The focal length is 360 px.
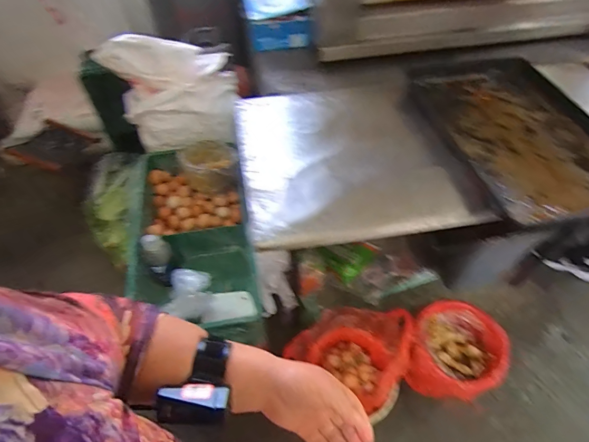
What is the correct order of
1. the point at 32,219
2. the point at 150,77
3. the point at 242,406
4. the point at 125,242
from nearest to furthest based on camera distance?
the point at 242,406, the point at 150,77, the point at 125,242, the point at 32,219

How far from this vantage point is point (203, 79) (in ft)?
3.599

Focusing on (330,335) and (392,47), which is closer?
(330,335)

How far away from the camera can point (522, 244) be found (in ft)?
4.411

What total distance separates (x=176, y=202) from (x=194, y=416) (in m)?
0.921

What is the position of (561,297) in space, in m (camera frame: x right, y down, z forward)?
(1.143, 0.328, 1.545)

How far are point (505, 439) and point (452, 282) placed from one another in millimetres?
554

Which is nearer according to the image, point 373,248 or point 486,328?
point 486,328

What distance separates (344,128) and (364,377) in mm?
749

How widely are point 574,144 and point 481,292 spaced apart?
0.662 metres

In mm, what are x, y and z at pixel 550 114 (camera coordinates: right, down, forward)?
(732, -303, 1032)

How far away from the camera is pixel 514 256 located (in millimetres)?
1356

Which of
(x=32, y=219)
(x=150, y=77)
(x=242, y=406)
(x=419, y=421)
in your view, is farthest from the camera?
(x=32, y=219)

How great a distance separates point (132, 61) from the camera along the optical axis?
1059mm

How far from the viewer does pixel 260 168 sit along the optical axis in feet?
3.045

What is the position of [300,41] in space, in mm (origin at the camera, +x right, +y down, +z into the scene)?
(20, -611, 1234)

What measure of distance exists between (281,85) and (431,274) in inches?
37.63

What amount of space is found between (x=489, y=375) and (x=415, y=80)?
914 millimetres

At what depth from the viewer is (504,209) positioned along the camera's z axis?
81.9cm

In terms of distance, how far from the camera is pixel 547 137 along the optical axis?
38.55 inches

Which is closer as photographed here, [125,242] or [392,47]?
[392,47]

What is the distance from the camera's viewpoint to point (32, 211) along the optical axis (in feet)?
5.430

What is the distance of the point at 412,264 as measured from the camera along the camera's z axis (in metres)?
1.508
